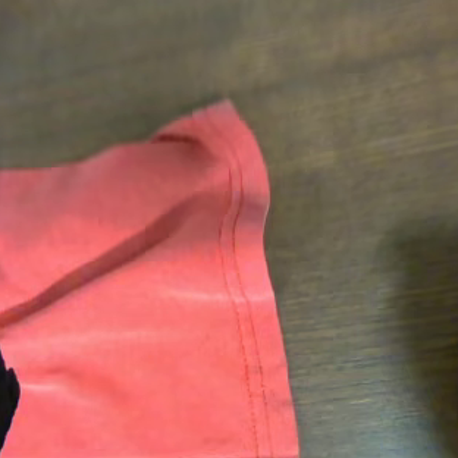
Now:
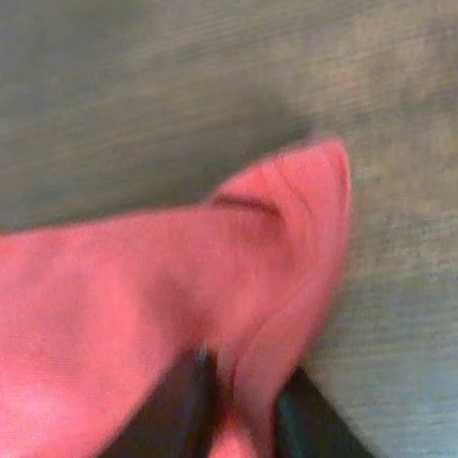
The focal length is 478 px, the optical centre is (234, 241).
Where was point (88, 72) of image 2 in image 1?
[84, 71]
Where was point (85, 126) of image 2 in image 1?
[82, 102]
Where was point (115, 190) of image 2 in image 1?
[99, 138]
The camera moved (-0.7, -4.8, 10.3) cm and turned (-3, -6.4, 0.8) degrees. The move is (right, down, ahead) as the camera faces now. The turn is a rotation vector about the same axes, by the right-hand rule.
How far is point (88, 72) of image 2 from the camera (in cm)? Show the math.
Same point in image 1: (84, 71)
Lens distortion: small
With the camera's turn undone = (84, 71) rotated by (3, 6.4, -0.8) degrees = (136, 49)
Parallax in x = 136 - 88 = 48 px
Pixels from centre = 136 - 234 = -98 px
Depth = (focal length · move right - pixels from centre · move ahead) / parallax = (478 · (-0.7) - (-98) · 10.3) / 48 = (-334.6 - (-1009.4)) / 48 = 674.8 / 48 = 14.1 cm
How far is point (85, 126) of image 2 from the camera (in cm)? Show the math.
Same point in image 1: (82, 102)
Lens distortion: small
With the camera's turn undone = (82, 102) rotated by (3, 6.4, -0.8) degrees = (135, 81)
Parallax in x = 135 - 85 = 50 px
Pixels from centre = 135 - 234 = -99 px
Depth = (focal length · move right - pixels from centre · move ahead) / parallax = (478 · (-0.7) - (-99) · 10.3) / 50 = (-334.6 - (-1019.7)) / 50 = 685.1 / 50 = 13.7 cm
